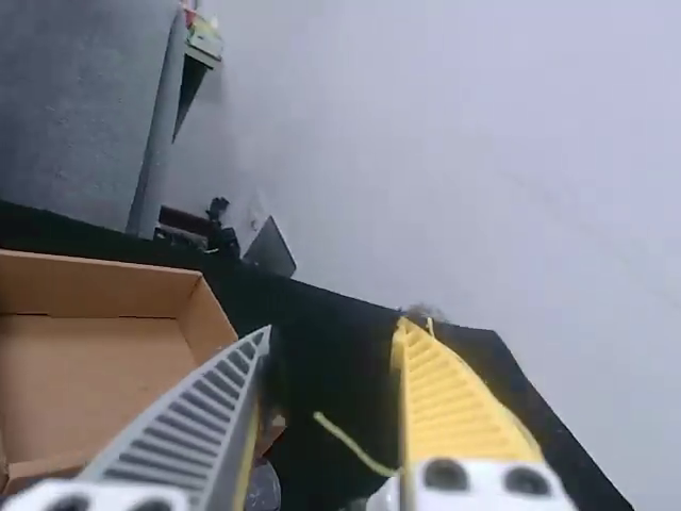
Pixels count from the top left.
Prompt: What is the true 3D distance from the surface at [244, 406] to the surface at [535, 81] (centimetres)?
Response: approx 89.8 cm

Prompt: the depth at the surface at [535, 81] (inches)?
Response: It's about 33.2 in away.

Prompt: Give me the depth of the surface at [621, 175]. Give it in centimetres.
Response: 70.8 cm from the camera.

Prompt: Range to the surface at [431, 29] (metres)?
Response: I'd say 1.037 m.

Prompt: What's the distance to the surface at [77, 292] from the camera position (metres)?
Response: About 0.373 m.

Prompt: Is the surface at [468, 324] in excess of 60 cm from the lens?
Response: yes

